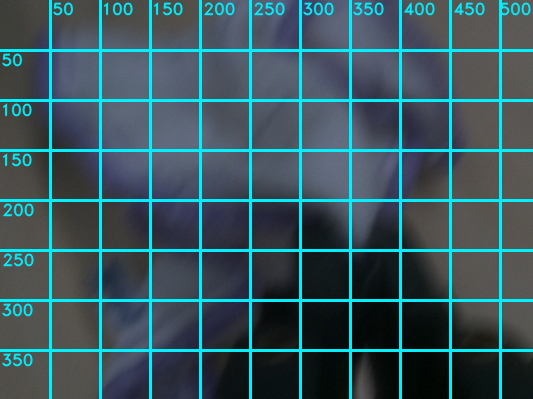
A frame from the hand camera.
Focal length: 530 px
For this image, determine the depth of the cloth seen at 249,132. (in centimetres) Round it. The camera is separated from the cloth seen at 249,132 by 14 centimetres.
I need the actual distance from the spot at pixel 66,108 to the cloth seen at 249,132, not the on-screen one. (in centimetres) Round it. Between the spot at pixel 66,108 and the cloth seen at 249,132, the distance is 6 centimetres.
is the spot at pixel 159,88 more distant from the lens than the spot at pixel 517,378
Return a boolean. true
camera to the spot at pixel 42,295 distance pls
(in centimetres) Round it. The distance between the lens and the spot at pixel 42,295 is 16 centimetres.
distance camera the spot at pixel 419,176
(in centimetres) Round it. In this image, the depth of the spot at pixel 419,176 is roughly 19 centimetres.
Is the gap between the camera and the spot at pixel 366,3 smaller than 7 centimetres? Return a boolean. false
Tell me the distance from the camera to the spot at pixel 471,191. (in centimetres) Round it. Judging by eye, the spot at pixel 471,191 is 19 centimetres from the camera.
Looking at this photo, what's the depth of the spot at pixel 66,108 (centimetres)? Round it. The distance between the camera and the spot at pixel 66,108 comes out to 17 centimetres.
